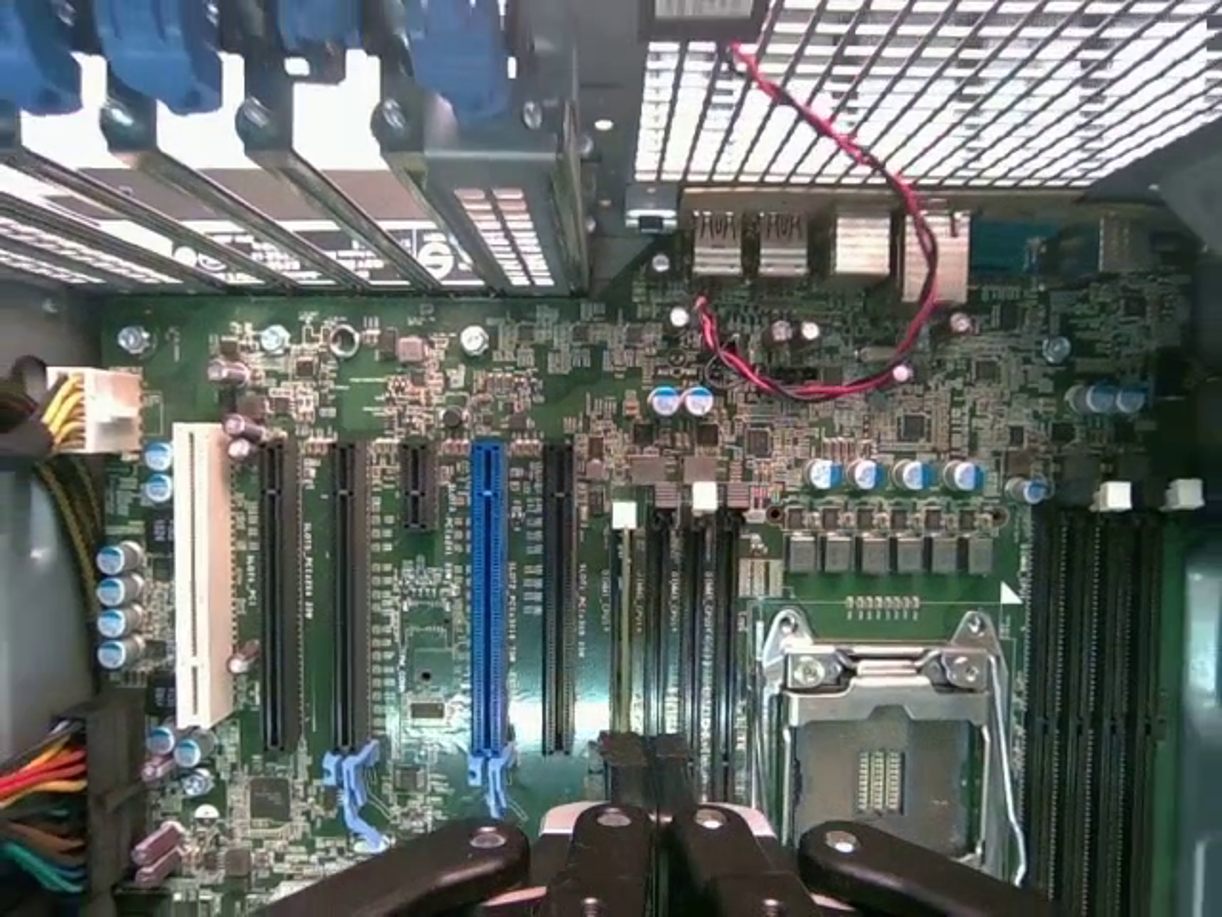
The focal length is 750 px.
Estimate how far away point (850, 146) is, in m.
0.116
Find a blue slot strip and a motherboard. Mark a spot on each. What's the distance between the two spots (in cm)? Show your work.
Blue slot strip: pixel (489, 715), depth: about 21.8 cm
Motherboard: pixel (461, 543), depth: about 22.4 cm
Difference in the image plane: about 5.0 cm
Depth difference = 22.4 - 21.8 = 0.6 cm
Distance = sqrt(difference in the image plane^2 + depth difference^2) = sqrt(5.0^2 + 0.6^2) = 5.0 cm
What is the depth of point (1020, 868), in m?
0.220
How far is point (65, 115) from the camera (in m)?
0.111
